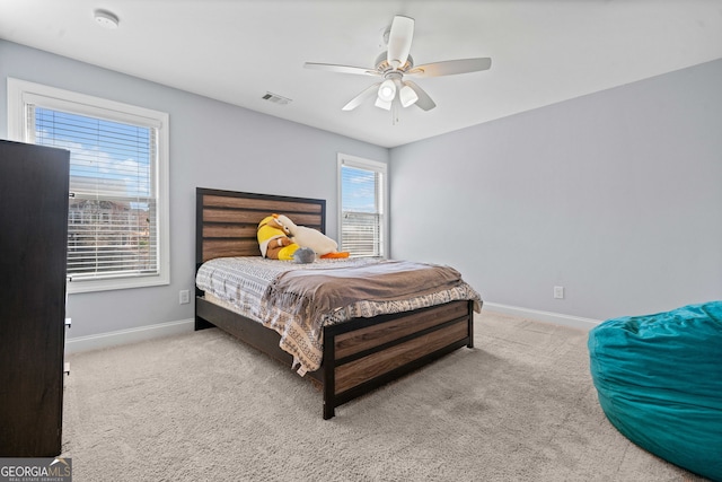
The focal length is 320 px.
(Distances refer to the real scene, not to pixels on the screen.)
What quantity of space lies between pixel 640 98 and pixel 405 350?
126 inches

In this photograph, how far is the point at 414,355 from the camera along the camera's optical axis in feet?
7.30

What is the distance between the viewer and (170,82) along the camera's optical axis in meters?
3.04

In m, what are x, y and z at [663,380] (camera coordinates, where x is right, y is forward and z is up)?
(1.32, 1.39, -0.61)

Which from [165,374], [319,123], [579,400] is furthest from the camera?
[319,123]

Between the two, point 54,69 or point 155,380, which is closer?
point 155,380

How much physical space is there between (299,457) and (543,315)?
3202 mm

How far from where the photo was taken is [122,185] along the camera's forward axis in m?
2.88

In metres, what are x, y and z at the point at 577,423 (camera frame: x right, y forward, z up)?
(1.12, 1.66, -0.95)

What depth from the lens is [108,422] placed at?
5.49 ft

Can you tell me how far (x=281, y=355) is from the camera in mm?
2006

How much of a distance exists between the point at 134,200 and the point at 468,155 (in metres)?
3.86

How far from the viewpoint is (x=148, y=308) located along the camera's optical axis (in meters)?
3.02

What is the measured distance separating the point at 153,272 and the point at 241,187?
1.24 meters

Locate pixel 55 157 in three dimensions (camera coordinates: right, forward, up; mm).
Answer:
(-1281, 1335, 350)

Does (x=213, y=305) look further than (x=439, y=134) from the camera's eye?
No

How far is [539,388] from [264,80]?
3.34 meters

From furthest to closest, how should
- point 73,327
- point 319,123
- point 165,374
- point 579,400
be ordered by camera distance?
point 319,123 → point 73,327 → point 165,374 → point 579,400

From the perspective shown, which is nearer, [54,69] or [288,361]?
[288,361]

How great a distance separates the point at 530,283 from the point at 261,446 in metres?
3.36

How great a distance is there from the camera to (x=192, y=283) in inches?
129

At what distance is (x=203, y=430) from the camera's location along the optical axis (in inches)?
63.4

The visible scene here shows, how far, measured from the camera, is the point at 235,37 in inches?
91.9
